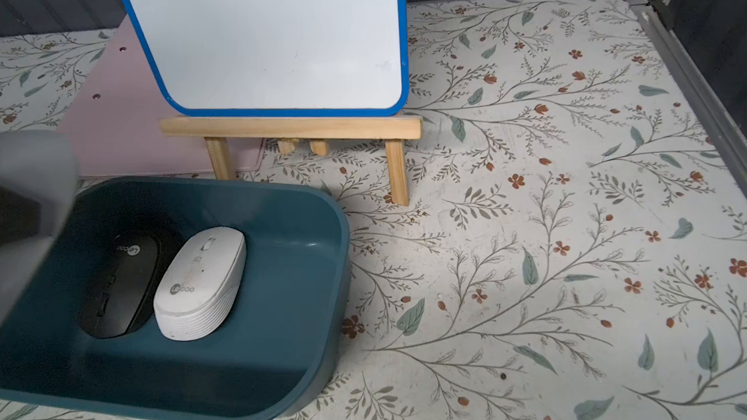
- i need the depth for the floral mat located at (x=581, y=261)
[centimetres] Number only.
= 30.9
- Is the boxed white mouse located at (x=202, y=284)'s width under 2.6 centimetres? Reply YES or NO.
= NO
- Straight-line distance, the boxed black mouse located at (x=118, y=289) to the floral mat (centimetres)? Number only.
= 39.1
